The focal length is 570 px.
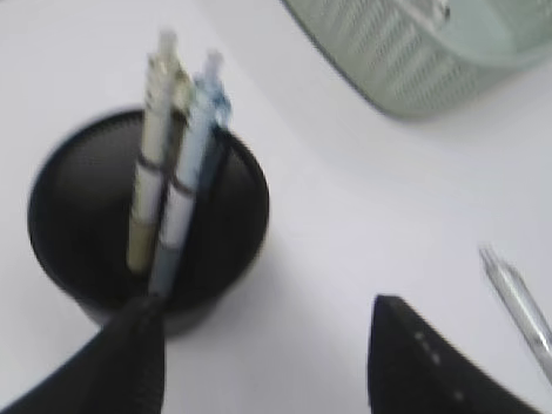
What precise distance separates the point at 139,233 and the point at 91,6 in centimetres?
19.4

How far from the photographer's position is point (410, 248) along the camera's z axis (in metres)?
0.330

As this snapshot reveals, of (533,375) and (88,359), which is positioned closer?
(88,359)

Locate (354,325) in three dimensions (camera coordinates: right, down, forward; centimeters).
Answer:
(4.1, 6.2, 30.7)

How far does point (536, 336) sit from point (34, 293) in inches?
10.37

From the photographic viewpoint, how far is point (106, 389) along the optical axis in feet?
0.272

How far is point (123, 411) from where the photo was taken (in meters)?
0.091

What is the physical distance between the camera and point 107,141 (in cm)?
25.0

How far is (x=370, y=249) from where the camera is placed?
324 millimetres

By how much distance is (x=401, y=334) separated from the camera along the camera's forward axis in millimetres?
100

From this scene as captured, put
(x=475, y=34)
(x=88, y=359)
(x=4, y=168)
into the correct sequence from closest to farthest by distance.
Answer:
(x=88, y=359)
(x=4, y=168)
(x=475, y=34)

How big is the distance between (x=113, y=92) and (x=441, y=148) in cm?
20.3

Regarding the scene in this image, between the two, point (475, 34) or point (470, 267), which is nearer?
point (470, 267)

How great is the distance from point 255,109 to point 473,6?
220 millimetres

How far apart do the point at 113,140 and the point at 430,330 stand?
0.608ft

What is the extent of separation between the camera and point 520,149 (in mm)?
369

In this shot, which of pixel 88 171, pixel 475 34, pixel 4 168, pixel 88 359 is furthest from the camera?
pixel 475 34

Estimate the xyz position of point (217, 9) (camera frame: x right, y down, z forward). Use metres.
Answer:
(-0.039, -0.132, 0.380)

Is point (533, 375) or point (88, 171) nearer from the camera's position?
point (88, 171)

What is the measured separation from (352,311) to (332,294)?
0.013 metres

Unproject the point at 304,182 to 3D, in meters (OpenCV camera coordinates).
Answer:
(0.017, -0.014, 0.334)

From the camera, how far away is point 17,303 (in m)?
0.285

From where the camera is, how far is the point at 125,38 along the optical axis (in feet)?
1.174
